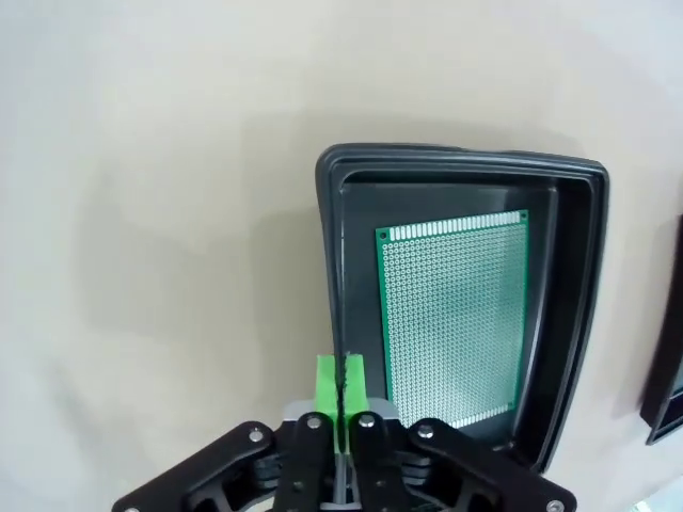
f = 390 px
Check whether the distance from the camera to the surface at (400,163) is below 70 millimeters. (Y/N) N
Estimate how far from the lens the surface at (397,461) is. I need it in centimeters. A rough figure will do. 9
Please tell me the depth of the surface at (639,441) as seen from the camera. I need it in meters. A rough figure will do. 0.25
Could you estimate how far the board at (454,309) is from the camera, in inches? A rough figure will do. 7
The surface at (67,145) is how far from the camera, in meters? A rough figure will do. 0.14
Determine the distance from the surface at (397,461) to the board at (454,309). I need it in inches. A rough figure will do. 4
